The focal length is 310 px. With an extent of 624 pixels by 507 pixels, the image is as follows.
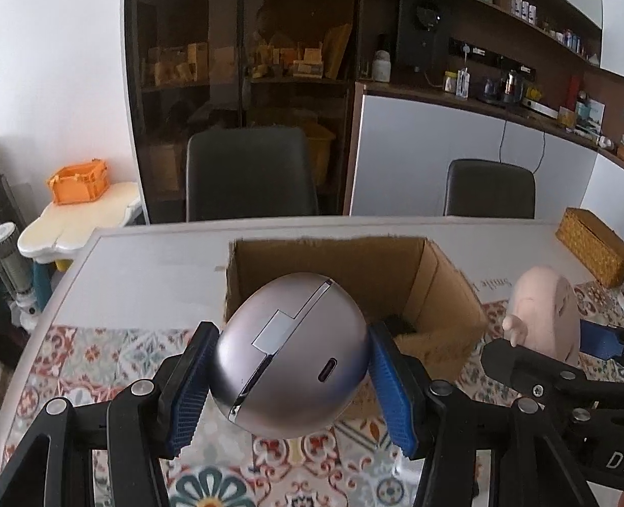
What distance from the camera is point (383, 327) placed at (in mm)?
112

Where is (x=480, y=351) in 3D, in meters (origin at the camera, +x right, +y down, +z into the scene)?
(0.254, 0.146, 0.403)

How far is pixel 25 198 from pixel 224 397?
2099 millimetres

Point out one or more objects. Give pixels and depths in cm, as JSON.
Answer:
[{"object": "patterned tablecloth", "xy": [102, 356], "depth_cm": 34.5}, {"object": "table", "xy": [153, 254], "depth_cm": 53.7}, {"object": "open cardboard box", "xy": [442, 280], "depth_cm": 33.1}, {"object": "silver egg-shaped gadget", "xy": [290, 356], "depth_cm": 9.3}]

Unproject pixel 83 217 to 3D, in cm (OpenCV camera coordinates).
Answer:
(-99.1, -15.4, 108.6)

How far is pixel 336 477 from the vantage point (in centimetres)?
26.2

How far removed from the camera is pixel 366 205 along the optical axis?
46.67 inches

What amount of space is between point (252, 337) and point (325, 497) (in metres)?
0.265

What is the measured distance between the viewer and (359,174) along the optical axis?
110.8 centimetres

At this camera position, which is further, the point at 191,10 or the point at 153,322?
the point at 191,10

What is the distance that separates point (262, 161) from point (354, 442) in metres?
0.795

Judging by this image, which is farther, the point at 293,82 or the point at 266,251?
the point at 293,82

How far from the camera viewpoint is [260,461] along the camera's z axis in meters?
0.272

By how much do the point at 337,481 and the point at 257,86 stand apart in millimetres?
1163

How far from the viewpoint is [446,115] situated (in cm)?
100.9

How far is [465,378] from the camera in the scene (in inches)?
14.42

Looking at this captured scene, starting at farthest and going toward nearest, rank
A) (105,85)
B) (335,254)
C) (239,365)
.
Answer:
(105,85)
(335,254)
(239,365)

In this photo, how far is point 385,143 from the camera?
105.0 cm
